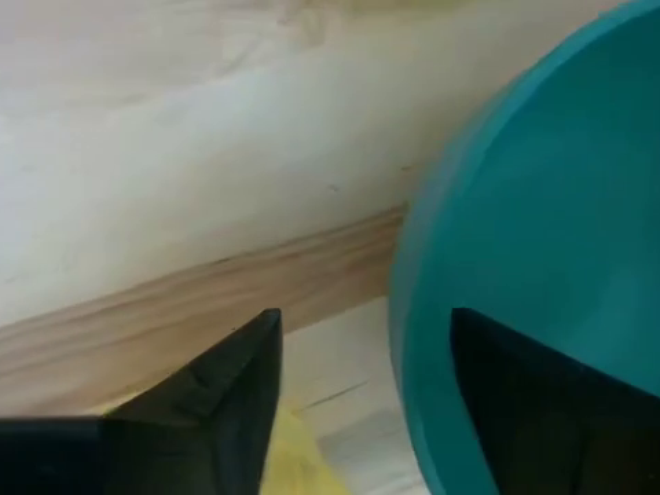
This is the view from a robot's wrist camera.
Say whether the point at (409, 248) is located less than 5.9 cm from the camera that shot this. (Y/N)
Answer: N
